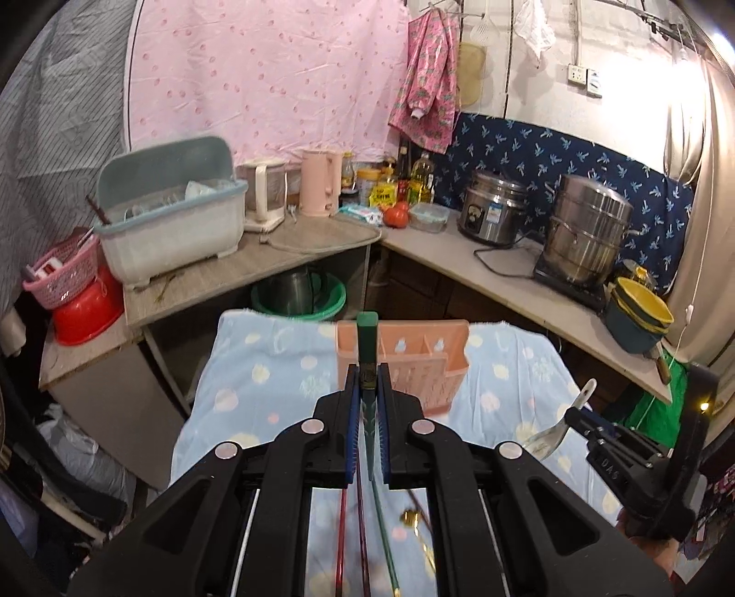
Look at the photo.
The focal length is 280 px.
* **farther of the table at column 239, row 377 and pixel column 446, row 247:** pixel column 446, row 247
* **viewer distance to the small gold spoon at column 416, row 524:** 26.8cm
* **viewer distance to the pink holder at column 441, row 368:** 35.2cm
* **depth of pixel column 515, row 166:** 102.1cm
* **camera-nearest of pixel column 208, row 162 and pixel column 172, row 303:** pixel column 172, row 303
* **depth to pixel column 564, row 255:** 71.6cm
* **distance from camera to pixel column 429, row 406:** 40.5cm
